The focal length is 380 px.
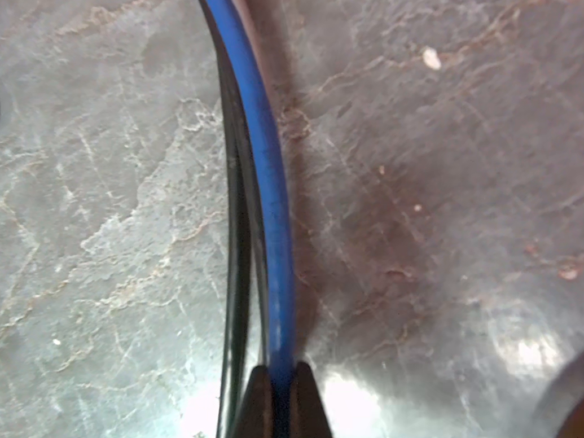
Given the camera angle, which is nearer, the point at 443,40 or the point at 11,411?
the point at 443,40

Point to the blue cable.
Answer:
(254, 92)

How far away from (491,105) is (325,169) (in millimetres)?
49

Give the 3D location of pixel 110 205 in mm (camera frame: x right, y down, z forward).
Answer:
(-68, -5, 138)

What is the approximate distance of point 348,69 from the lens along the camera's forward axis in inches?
4.39

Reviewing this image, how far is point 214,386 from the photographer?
138 mm

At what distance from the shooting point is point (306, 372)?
8.9 centimetres

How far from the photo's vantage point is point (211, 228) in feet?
0.426

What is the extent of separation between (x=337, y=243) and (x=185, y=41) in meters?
0.081

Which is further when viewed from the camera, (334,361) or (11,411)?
(11,411)

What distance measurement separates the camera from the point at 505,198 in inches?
4.25

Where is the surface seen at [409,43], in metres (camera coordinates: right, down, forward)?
(0.034, -0.048, 0.107)

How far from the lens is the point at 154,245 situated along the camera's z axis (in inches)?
5.36

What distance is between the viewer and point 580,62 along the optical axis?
9.9 centimetres

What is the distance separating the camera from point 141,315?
5.57 inches

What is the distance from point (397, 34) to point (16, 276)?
0.167 meters

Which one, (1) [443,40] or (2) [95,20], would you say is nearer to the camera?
(1) [443,40]
